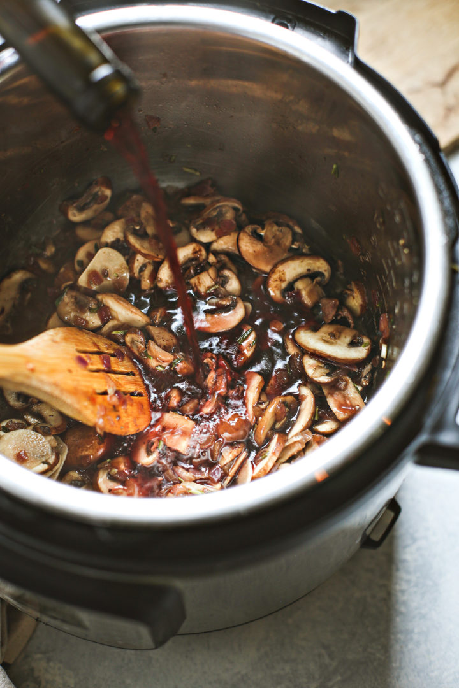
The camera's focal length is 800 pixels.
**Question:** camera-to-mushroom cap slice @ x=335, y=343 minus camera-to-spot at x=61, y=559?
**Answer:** approx. 124 mm

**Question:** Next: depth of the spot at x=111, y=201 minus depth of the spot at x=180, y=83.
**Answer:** approx. 63 mm

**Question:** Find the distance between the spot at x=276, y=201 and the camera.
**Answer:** approx. 467 mm

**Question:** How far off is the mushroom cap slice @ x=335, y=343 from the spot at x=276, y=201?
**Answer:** approx. 102 mm

